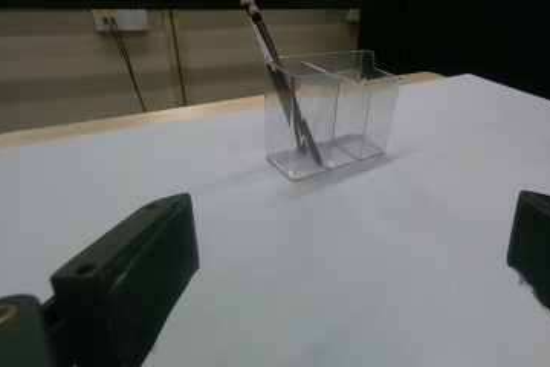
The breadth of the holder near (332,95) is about 13.2 centimetres.
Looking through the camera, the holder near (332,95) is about 28.8 centimetres away.
